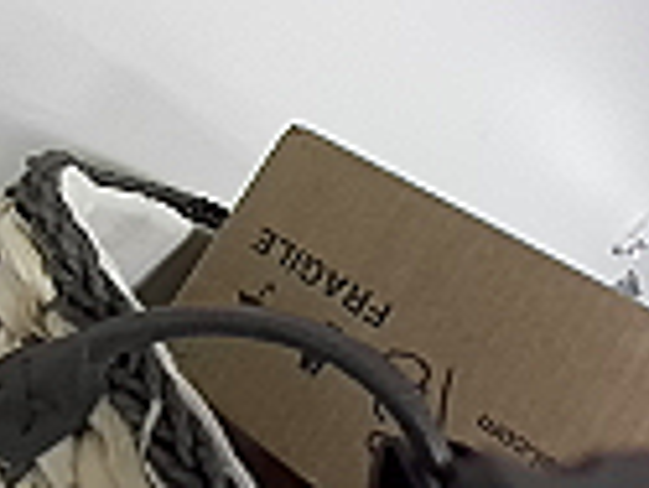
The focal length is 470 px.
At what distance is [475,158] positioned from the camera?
68.5cm

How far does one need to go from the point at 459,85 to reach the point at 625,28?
0.31 meters

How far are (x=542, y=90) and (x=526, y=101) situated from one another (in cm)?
2.8

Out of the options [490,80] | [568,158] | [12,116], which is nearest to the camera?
[12,116]

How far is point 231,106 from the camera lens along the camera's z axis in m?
0.44

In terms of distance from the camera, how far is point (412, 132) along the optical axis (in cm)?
58.5

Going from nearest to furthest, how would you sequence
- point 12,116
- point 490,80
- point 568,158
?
1. point 12,116
2. point 490,80
3. point 568,158

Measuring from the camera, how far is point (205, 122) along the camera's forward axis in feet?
1.43

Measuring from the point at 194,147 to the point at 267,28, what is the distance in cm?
12.7

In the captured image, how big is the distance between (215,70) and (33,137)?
0.16 m

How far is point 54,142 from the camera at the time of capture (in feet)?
1.24

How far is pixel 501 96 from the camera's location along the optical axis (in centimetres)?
62.6

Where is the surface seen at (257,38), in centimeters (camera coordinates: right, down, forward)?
(-5.9, -17.9, 41.1)

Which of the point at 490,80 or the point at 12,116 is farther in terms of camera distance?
the point at 490,80

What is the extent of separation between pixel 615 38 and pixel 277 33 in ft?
1.78

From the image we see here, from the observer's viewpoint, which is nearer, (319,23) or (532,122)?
(319,23)

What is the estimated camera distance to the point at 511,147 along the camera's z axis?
0.71 metres

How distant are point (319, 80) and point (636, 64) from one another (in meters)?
0.59

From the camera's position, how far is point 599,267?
1.38 m

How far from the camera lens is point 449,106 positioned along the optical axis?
0.59m

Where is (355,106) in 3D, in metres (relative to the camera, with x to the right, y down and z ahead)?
(0.034, -0.151, 0.514)

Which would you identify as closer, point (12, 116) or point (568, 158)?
point (12, 116)

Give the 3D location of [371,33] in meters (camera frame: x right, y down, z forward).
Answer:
(0.047, -0.209, 0.468)
